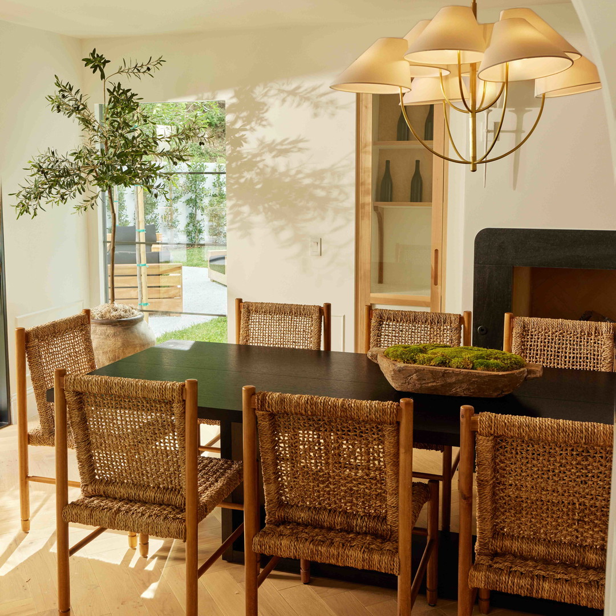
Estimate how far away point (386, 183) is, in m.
4.676
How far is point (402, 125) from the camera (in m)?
4.602
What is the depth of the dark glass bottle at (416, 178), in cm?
462.5
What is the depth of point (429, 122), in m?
4.551
